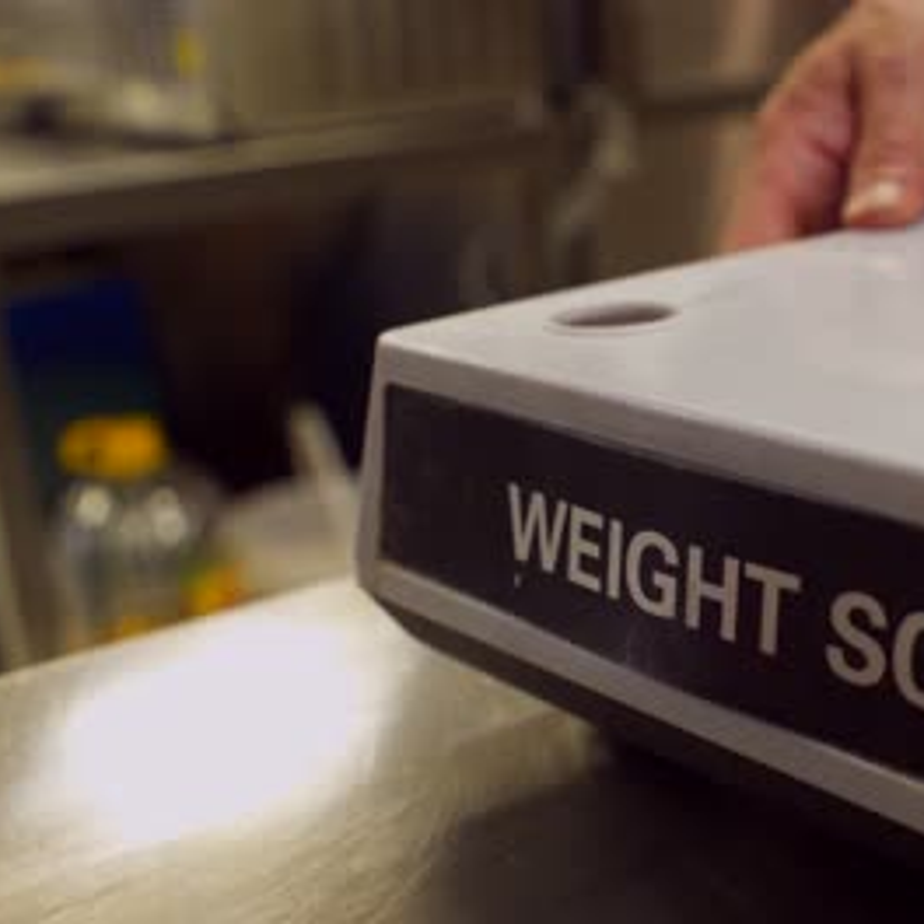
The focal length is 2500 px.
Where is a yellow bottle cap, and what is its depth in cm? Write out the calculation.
Pixel: (113, 446)
Endpoints: (57, 449), (162, 446)
Apparent size = √((162 − 57)² + (449 − 446)²) = 105 px
Actual size ≈ 4.7 cm
Depth = focal length × actual size / apparent size = 2500 × 4.7 / 105 = 111.9 cm
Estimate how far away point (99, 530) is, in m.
1.19
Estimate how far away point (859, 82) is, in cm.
71.8
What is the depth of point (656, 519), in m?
0.49
